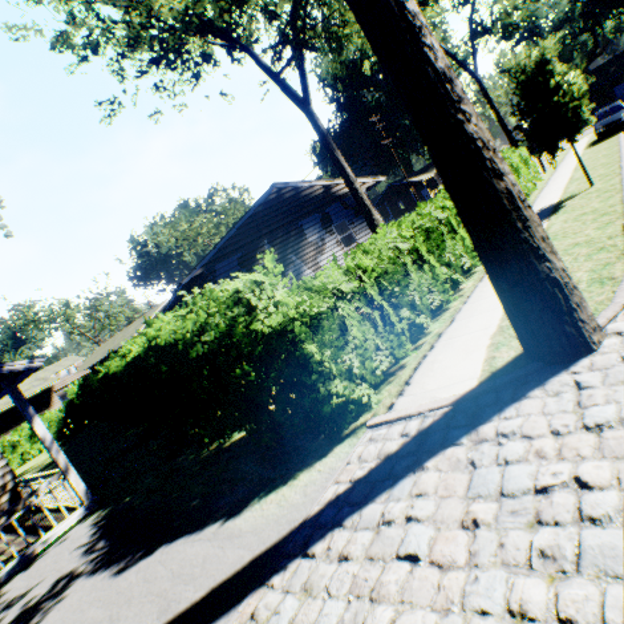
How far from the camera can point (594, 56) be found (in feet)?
228

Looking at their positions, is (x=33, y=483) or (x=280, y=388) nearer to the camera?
(x=280, y=388)

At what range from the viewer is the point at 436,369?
660cm

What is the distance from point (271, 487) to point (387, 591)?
3.18m

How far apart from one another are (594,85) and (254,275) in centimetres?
6225

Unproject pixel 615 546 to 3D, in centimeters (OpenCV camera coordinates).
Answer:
(193, 148, 266)

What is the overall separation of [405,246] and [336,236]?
14184 millimetres

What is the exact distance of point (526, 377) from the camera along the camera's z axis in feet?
16.4

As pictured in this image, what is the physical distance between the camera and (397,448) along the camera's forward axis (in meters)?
5.25

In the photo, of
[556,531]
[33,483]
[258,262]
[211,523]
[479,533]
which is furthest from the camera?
[258,262]

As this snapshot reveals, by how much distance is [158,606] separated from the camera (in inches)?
203

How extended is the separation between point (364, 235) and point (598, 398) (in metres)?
20.2

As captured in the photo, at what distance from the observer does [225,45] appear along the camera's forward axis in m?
20.2

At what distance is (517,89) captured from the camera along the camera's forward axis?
13581 millimetres

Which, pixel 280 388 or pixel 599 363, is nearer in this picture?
pixel 599 363

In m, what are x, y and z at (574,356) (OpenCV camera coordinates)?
(3.04, 0.50, 4.76)

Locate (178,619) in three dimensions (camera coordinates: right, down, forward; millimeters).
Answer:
(-1373, 3195, 4700)

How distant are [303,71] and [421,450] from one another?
19009 mm

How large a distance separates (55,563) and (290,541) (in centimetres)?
628

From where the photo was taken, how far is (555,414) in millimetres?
4096

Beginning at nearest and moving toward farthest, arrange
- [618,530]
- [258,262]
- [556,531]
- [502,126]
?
[618,530] < [556,531] < [258,262] < [502,126]

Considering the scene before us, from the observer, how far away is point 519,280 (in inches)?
188

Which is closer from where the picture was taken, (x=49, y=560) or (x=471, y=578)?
(x=471, y=578)
